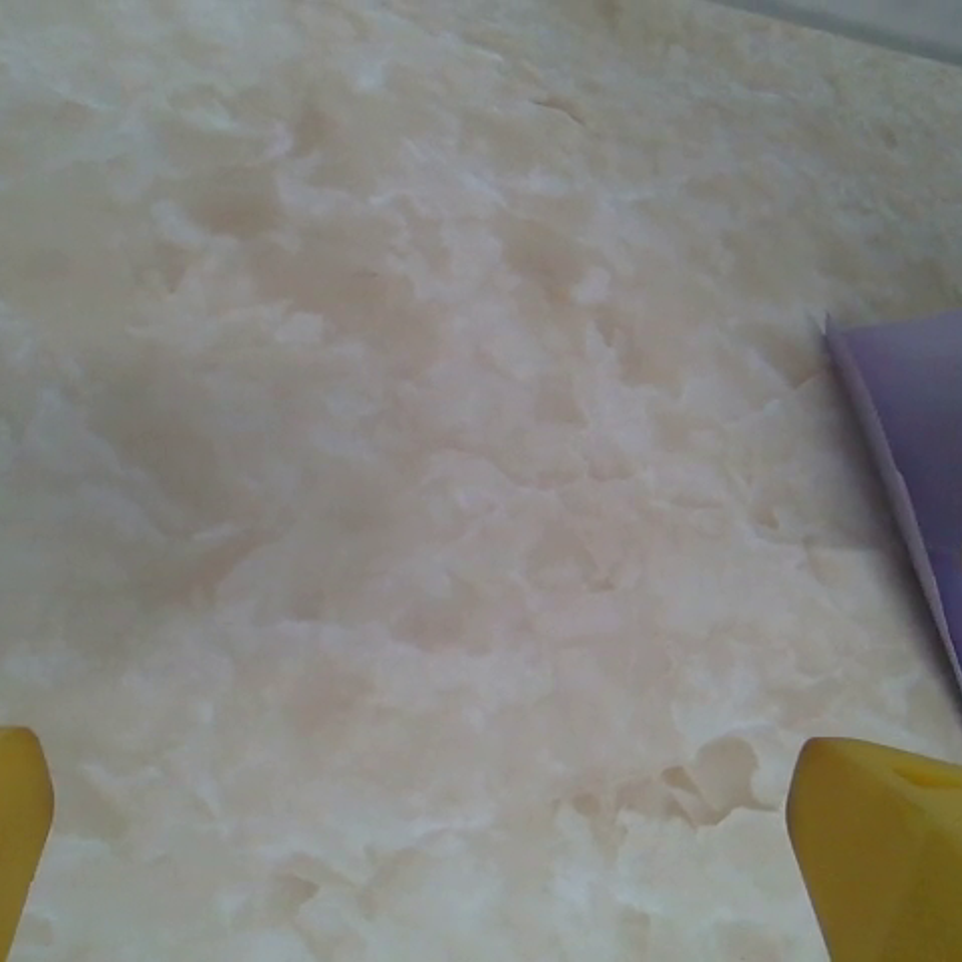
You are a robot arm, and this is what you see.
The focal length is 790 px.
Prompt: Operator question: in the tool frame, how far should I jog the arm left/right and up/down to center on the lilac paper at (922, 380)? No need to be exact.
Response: 24 centimeters to the right, 5 centimeters down

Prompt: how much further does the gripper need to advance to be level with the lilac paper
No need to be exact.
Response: 29 centimeters

